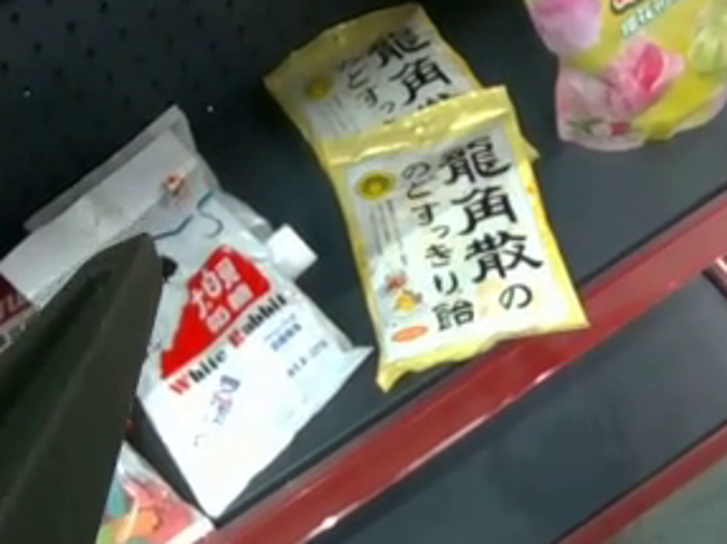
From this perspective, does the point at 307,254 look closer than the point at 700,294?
Yes

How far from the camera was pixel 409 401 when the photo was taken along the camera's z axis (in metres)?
0.514

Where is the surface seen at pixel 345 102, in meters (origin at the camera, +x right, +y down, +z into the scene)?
(-0.011, -0.122, 0.617)

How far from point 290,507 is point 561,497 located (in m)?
0.432

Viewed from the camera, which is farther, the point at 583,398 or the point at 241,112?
the point at 583,398

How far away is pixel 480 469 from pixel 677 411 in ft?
0.718

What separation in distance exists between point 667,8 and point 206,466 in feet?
1.277

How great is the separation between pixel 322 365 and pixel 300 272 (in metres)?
0.076

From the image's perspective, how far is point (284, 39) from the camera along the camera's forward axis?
64.5 centimetres

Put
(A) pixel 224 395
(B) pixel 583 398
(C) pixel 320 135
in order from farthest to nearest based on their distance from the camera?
1. (B) pixel 583 398
2. (C) pixel 320 135
3. (A) pixel 224 395

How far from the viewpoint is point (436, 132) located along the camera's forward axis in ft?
1.908

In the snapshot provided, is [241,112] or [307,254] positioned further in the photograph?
[241,112]

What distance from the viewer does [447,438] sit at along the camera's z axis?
1.755 ft

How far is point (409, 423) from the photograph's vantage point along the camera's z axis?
0.514 metres

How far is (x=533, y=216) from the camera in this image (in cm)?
52.8

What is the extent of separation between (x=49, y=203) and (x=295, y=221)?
19.0cm

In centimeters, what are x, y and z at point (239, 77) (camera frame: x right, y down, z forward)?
(-9.2, -14.6, 64.9)

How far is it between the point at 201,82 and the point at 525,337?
30.9cm

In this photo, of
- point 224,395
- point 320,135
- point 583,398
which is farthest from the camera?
point 583,398

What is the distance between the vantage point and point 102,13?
0.567 m

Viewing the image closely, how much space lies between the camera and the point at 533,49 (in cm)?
62.0

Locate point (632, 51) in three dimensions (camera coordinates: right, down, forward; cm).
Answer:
(16.3, -13.3, 50.3)

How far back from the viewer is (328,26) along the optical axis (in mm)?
656
